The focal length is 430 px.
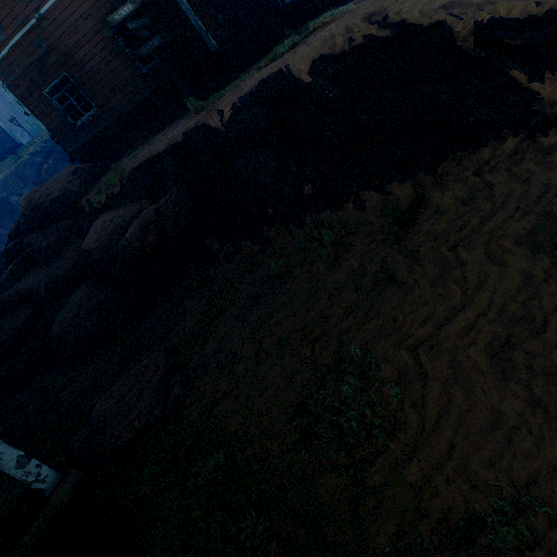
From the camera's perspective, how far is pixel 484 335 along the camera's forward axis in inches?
146

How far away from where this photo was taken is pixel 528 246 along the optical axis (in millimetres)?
4087

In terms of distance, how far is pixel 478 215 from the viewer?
193 inches

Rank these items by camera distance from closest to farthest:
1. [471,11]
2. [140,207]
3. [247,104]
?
[471,11] → [247,104] → [140,207]

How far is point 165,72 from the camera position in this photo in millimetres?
14284

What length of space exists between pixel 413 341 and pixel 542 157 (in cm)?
292

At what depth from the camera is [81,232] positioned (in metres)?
12.6

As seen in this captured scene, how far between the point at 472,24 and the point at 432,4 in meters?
1.23

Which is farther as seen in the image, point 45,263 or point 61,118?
point 61,118

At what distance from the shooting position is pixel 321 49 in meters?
7.69

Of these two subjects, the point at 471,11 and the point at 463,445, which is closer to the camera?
the point at 463,445

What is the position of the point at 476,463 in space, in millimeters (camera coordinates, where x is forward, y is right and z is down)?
(3049, 1393, 1266)

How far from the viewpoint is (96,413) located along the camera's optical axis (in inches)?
268

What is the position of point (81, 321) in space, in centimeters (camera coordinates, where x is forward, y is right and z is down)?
(995, -407, 81)

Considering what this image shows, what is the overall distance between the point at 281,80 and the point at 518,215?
218 inches

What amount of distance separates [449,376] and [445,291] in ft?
3.37

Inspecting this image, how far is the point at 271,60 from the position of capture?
10376mm

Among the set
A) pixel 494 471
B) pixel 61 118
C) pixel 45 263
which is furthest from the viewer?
pixel 61 118

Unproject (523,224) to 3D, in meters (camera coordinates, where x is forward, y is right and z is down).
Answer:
(4.29, 2.63, -0.58)

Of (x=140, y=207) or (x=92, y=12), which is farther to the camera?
(x=92, y=12)

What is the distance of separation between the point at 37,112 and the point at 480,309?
715 inches

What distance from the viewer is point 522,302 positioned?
12.1 feet

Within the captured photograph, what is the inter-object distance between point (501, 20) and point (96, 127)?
15.0m
